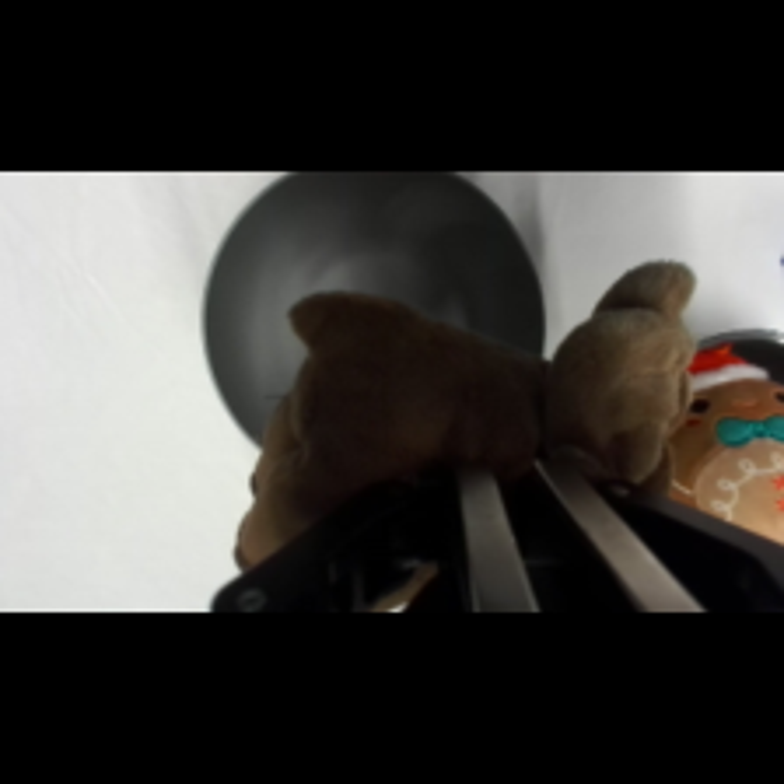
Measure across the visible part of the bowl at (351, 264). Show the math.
Actual span ≈ 16.9 cm
Edge pixels: (206, 328), (517, 232)
Apparent span = √((517 − 206)² + (328 − 232)²) = 325 px
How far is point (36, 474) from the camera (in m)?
0.300
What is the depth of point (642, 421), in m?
0.118
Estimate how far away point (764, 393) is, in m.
0.227
